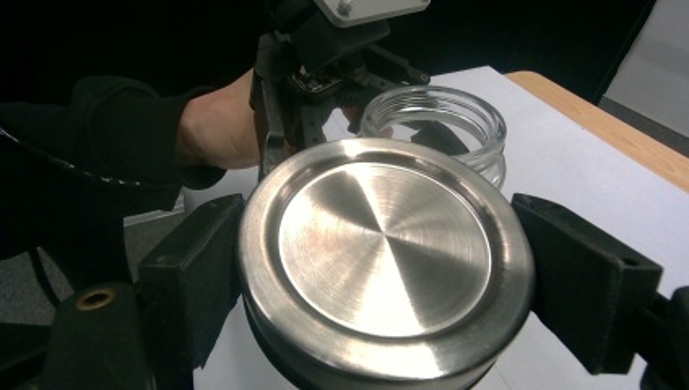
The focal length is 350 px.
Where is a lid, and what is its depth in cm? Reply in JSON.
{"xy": [382, 244], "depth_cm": 8.0}
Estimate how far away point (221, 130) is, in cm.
23.4
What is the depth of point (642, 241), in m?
0.33
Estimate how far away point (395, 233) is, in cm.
8.2
